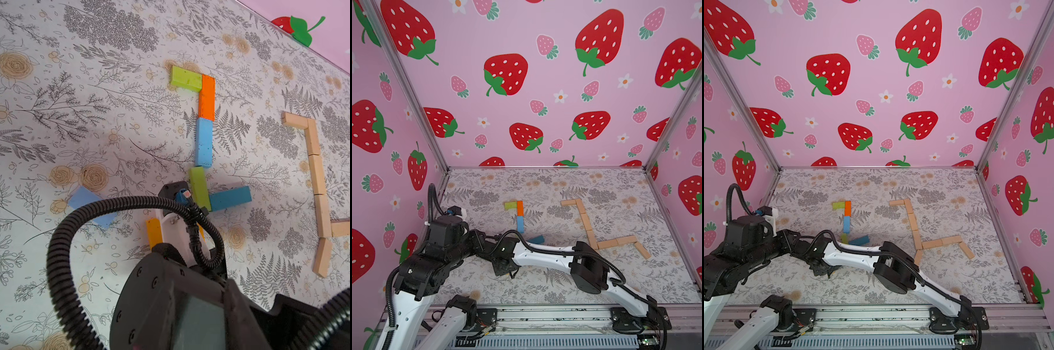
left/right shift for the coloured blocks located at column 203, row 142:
4 mm right
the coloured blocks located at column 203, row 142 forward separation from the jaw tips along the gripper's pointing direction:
300 mm
